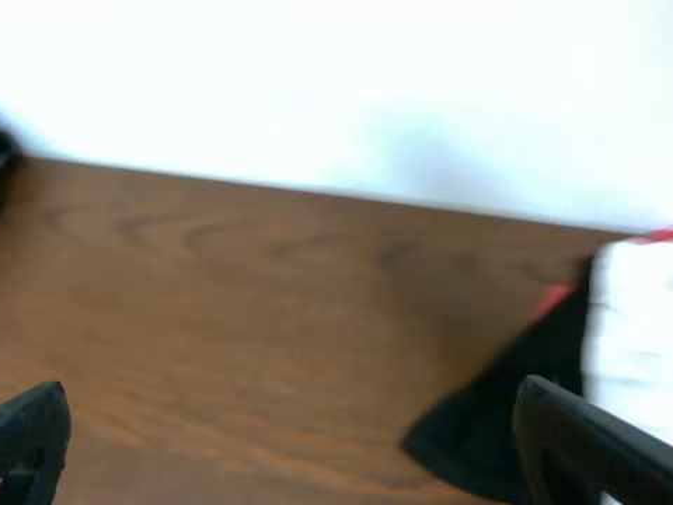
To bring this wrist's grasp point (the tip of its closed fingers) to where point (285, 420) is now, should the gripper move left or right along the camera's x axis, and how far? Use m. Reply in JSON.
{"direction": "left", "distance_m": 0.041}

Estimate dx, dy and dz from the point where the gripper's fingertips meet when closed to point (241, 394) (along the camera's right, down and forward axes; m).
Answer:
(-0.088, 0.112, 0.367)

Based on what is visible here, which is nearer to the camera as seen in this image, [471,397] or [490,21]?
[490,21]

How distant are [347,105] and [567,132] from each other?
0.739 ft

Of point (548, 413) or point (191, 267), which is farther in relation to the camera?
point (191, 267)

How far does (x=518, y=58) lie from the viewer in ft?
1.39

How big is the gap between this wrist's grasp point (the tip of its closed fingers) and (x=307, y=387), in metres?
0.39

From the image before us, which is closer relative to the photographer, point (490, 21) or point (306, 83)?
point (490, 21)

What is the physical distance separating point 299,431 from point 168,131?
38.5 cm

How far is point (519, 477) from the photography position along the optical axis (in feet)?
1.38

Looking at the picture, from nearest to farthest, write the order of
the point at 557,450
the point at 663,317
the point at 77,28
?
the point at 557,450 < the point at 77,28 < the point at 663,317

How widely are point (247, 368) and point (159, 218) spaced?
0.24m

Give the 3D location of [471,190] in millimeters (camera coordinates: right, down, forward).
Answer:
(163, -76, 575)

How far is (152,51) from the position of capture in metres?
0.45

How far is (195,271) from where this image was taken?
0.54 meters

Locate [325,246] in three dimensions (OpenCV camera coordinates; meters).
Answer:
(-0.015, -0.008, 0.568)

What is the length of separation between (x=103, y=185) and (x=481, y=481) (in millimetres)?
577

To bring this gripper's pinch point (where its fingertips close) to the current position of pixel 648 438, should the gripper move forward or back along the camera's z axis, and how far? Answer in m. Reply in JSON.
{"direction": "back", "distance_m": 0.021}

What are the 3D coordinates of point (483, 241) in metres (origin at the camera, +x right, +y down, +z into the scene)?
(0.178, -0.013, 0.582)

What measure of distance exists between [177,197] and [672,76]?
0.54 m

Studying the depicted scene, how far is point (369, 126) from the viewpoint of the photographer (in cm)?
50.9

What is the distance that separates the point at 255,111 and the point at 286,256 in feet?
0.57

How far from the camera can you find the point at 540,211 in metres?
0.59

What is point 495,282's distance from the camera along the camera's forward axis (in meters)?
0.55

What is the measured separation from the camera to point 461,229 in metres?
0.59

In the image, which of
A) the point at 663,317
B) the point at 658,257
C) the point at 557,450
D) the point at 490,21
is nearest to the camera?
the point at 557,450

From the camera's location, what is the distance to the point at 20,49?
47.1cm
